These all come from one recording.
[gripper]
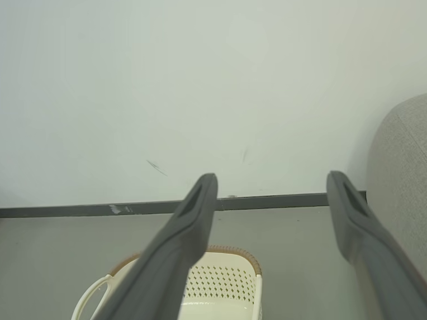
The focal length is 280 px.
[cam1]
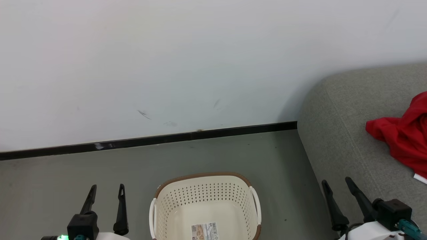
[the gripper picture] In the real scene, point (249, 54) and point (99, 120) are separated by 398 millimeters, point to point.
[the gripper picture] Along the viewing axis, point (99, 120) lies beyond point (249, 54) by 189 millimeters.
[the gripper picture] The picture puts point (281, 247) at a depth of 631 millimeters.
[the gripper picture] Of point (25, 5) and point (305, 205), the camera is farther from point (305, 205).
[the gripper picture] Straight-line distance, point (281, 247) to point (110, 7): 601 millimeters.
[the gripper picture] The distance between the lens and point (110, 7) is 543 millimeters.
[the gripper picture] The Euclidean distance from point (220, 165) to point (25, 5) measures 501 millimeters.
